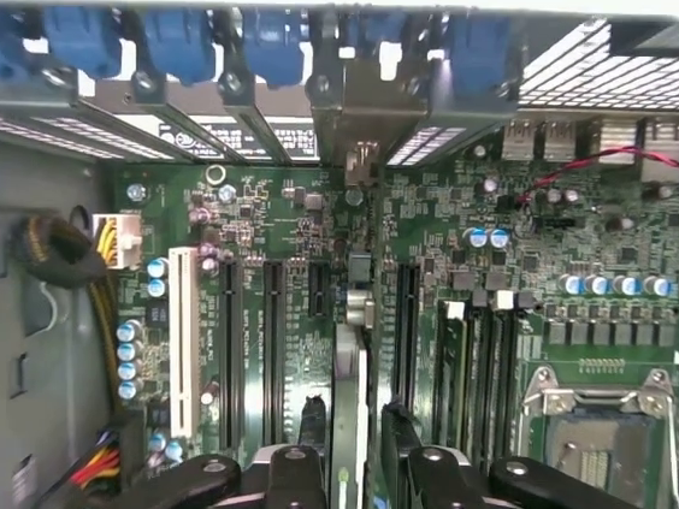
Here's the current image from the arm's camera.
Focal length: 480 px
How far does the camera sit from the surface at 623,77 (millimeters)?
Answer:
Roughly 144 millimeters from the viewpoint.
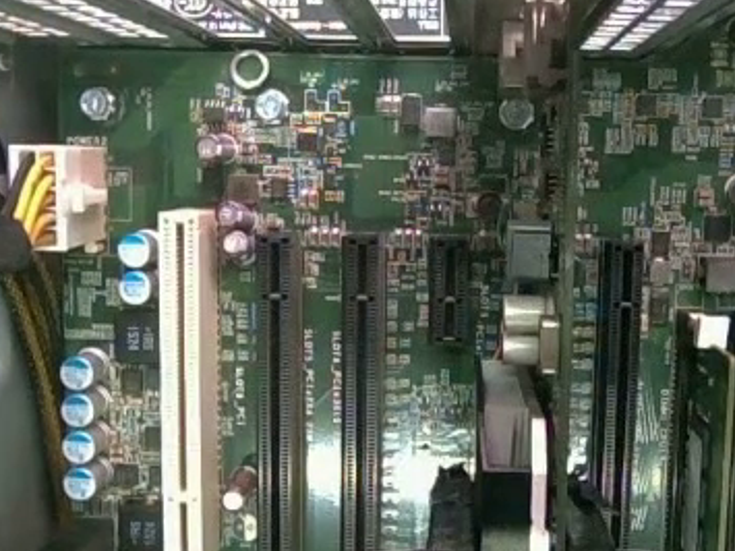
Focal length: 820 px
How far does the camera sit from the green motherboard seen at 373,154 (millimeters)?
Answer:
Roughly 196 millimeters from the viewpoint.
